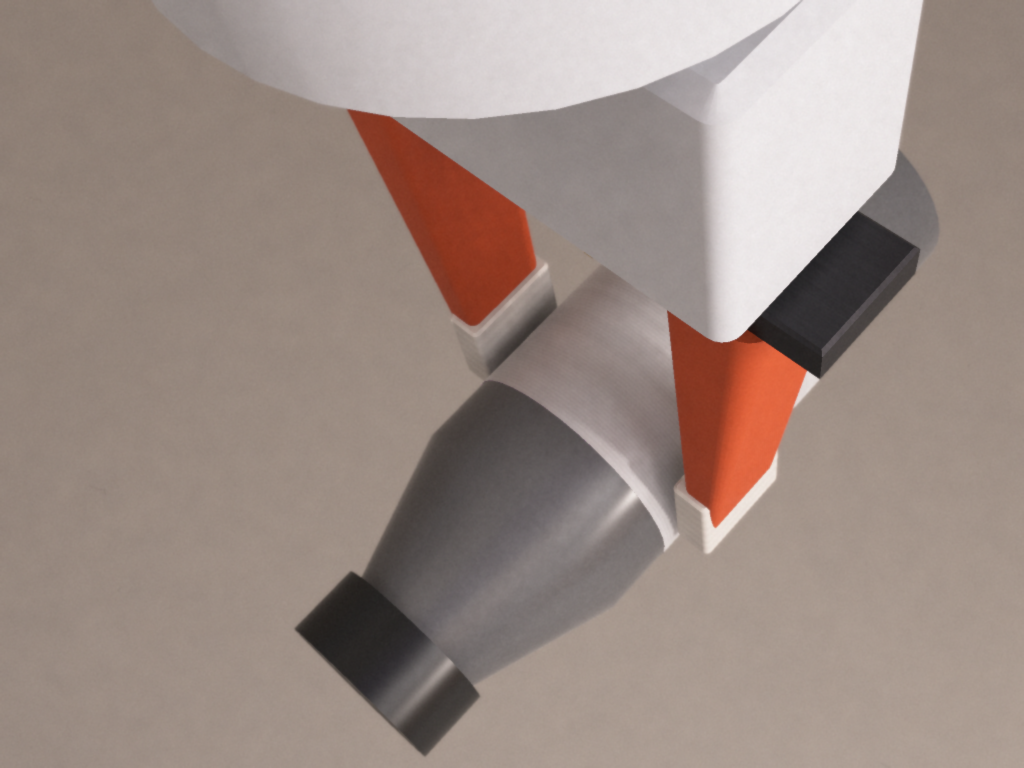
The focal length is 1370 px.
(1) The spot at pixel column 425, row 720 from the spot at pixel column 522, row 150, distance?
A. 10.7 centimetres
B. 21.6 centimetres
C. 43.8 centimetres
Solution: A.
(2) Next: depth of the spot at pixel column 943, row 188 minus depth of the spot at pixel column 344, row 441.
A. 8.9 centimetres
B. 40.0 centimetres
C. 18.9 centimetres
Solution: C.
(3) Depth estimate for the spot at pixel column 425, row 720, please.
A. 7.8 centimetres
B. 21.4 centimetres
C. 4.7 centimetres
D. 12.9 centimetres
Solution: B.
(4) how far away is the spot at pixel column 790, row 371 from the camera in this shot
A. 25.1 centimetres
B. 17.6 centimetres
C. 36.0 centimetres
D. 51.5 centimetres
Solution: B.
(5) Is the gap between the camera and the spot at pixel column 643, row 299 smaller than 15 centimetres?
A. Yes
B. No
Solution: B.
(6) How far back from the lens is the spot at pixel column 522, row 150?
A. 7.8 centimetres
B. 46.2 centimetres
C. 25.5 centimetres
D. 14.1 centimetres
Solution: D.
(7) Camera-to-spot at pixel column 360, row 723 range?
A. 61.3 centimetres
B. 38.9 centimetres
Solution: A.
